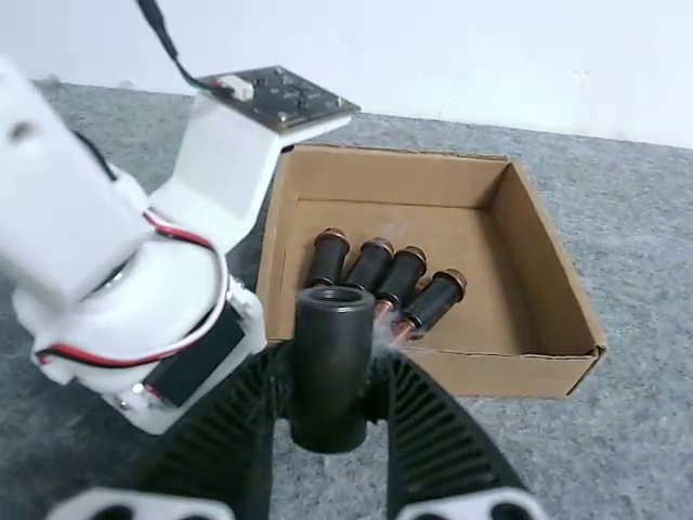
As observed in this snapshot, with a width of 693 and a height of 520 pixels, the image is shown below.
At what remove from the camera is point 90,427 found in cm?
20.4

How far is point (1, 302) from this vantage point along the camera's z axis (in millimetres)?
247

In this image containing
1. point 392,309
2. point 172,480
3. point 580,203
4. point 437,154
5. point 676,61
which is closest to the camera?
point 172,480

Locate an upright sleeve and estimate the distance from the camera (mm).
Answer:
(330, 358), 102 mm

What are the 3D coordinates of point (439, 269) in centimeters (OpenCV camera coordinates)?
(4.9, 0.5, 29.7)

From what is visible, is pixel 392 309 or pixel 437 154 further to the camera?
pixel 437 154

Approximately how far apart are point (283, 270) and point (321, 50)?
225mm

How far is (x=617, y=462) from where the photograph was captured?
0.22 meters

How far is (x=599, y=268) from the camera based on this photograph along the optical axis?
321 mm

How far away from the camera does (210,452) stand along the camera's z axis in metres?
0.09

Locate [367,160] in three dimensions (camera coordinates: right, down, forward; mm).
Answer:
(6, -65, 317)

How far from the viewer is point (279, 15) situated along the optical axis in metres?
0.39

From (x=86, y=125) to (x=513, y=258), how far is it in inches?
13.29

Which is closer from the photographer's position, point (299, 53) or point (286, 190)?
point (286, 190)

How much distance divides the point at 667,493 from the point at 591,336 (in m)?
0.07

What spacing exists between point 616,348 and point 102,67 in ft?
1.48

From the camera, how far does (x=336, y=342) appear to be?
0.332 ft

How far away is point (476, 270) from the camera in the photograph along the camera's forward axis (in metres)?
0.30
